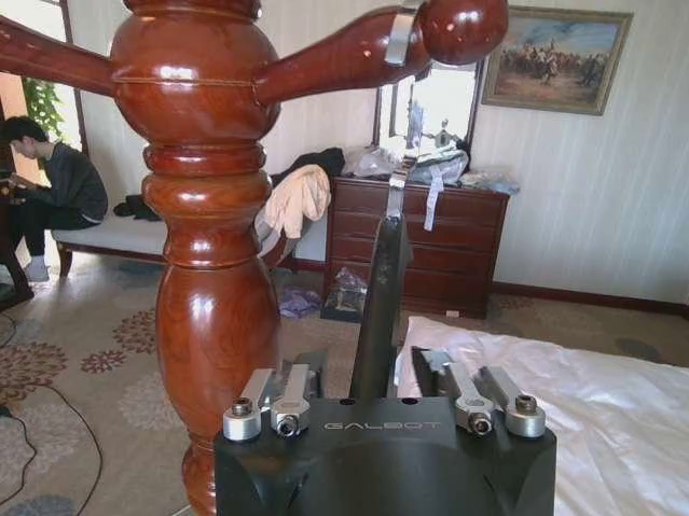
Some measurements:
### Is the spot at pixel x=5, y=252 more than 5 feet from where the picture was taken?
Yep

### Is the wooden coat stand at x=206, y=270 nearer than 1.8 feet to the camera or not?
Yep

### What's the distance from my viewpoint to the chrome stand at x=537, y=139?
No chrome stand in view, so I can't say.

### Now determine: the spot at pixel x=452, y=178 or the spot at pixel x=218, y=172, which is farther from the camera?
The spot at pixel x=452, y=178 lies farther out.

